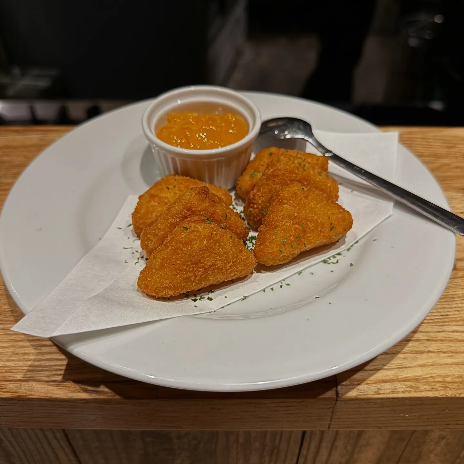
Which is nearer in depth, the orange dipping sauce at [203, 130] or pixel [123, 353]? pixel [123, 353]
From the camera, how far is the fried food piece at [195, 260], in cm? 34.1cm
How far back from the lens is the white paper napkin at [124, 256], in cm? 36.4cm
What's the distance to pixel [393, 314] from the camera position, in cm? 32.3cm
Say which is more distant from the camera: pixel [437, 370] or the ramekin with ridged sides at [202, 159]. the ramekin with ridged sides at [202, 159]
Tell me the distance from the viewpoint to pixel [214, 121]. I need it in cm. 41.5cm
